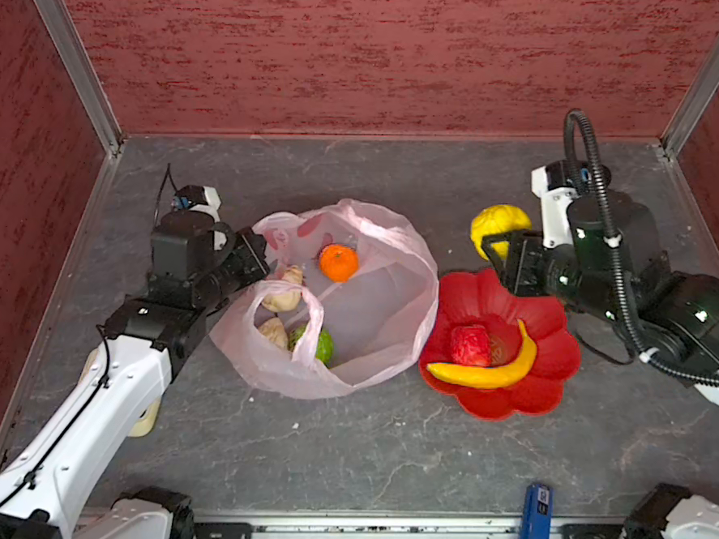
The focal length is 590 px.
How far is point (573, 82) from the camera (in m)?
1.160
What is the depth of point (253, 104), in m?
1.204
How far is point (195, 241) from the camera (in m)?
0.625
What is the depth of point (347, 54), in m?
1.104
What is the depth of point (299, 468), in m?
0.828
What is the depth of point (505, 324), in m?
0.967
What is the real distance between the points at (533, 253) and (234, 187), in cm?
70.7
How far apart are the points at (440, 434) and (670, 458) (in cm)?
33.0
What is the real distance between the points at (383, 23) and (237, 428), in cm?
71.0
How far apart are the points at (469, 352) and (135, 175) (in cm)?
74.2
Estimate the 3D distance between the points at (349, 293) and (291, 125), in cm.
42.1
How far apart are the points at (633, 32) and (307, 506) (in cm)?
95.7
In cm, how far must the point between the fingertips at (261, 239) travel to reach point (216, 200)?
10.3
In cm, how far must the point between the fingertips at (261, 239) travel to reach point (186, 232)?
22.7
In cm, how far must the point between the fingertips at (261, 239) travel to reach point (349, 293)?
23.8
